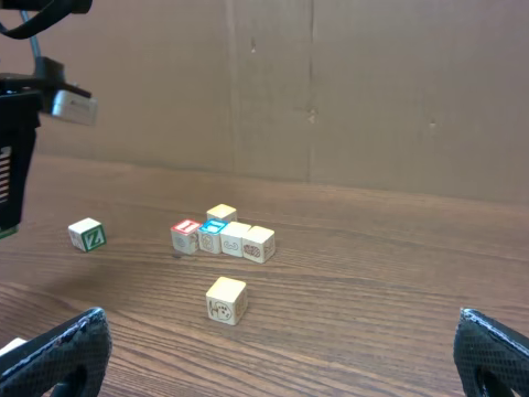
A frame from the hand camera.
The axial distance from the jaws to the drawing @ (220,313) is 0.19 metres.
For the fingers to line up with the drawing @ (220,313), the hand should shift 0.06 metres left.
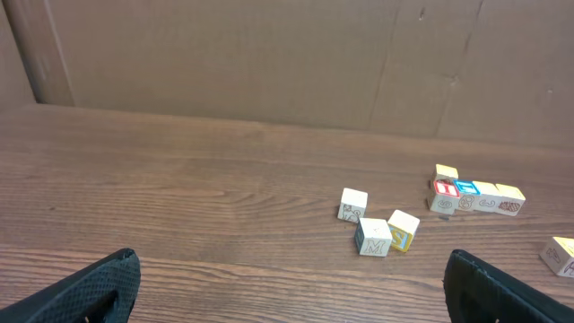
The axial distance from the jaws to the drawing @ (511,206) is 0.26 metres.
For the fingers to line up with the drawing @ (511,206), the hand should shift 0.31 metres right.
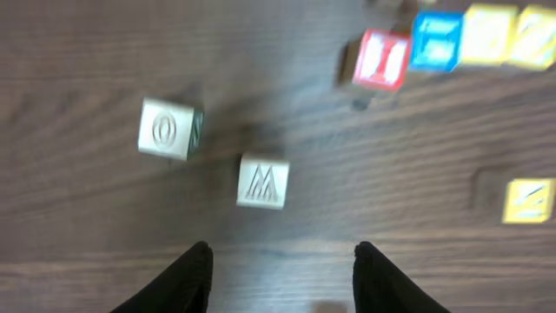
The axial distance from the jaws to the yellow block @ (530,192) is 0.09 metres.
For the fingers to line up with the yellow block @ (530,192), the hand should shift 0.17 metres right.
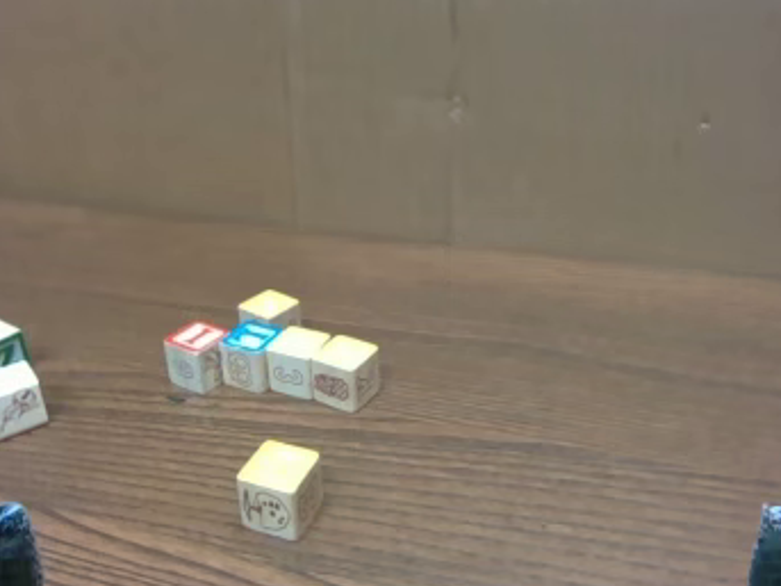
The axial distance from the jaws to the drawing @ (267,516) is 0.19 metres.
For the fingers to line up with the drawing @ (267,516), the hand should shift 0.06 metres left.
